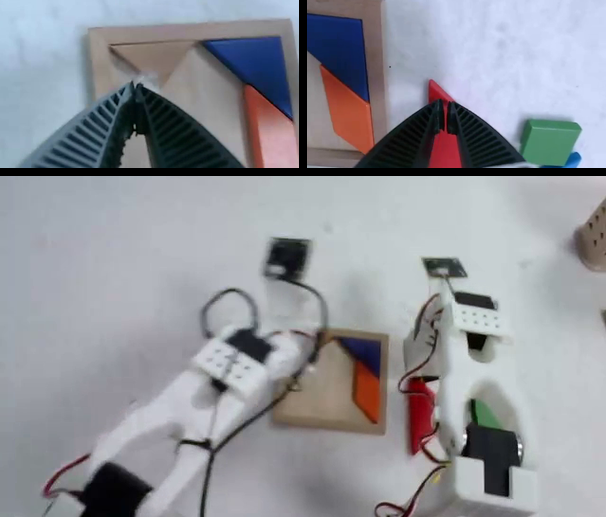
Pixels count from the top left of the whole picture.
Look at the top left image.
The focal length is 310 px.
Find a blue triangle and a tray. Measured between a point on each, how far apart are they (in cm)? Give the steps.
Blue triangle: pixel (252, 66), depth ≈ 17.8 cm
Tray: pixel (96, 59), depth ≈ 16.3 cm
Gap across the image ≈ 8.7 cm
Depth gap = 17.8 − 16.3 = 1.5 cm
Straight-line distance = √(gap across the image² + depth gap²) = √(8.7² + 1.5²) = 8.8 cm
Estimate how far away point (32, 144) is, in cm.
15.7
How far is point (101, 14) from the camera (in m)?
0.173
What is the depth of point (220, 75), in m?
0.180
